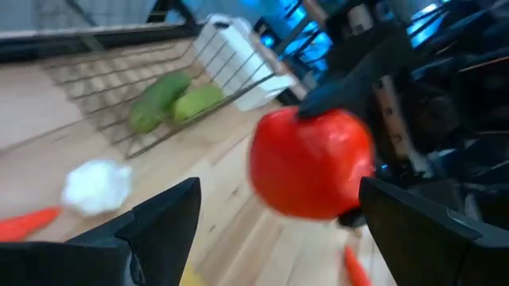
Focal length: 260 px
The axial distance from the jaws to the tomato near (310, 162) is 31 millimeters.
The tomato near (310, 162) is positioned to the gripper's right.
